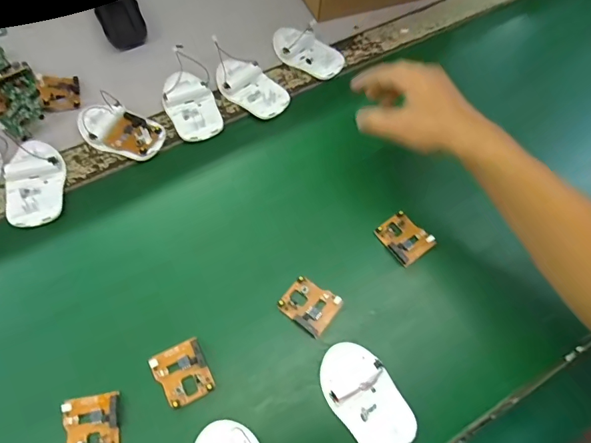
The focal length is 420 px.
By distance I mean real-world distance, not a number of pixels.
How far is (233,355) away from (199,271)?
0.568 feet

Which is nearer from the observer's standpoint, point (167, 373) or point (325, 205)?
point (167, 373)

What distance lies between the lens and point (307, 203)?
0.810 m

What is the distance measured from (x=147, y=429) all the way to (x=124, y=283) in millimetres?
235

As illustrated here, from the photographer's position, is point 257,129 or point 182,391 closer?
point 182,391

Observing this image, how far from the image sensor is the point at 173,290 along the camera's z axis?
2.483ft

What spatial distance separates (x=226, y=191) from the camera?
0.779 meters

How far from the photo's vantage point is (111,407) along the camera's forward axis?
35.9cm

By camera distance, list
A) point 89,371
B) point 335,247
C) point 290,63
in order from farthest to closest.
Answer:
1. point 335,247
2. point 89,371
3. point 290,63

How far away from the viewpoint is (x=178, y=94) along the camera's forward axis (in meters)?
0.500

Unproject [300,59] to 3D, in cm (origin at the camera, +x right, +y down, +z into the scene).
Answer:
(0.7, -21.1, 55.0)

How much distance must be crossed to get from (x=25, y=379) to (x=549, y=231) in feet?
2.072

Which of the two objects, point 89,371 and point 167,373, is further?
point 89,371

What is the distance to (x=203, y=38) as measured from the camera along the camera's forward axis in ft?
1.896

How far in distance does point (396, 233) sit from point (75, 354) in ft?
1.639

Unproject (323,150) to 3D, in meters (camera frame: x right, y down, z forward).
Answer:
(0.052, -0.129, 0.766)

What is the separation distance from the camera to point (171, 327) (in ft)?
2.458

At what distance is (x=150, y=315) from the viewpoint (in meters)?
0.727

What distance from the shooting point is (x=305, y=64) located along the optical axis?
1.797 feet

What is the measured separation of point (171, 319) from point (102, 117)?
0.400 meters

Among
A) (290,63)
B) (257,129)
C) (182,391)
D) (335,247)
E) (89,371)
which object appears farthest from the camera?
(335,247)

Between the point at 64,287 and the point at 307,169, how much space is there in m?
0.443

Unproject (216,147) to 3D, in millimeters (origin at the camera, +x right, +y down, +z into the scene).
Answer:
(-139, -131, 743)
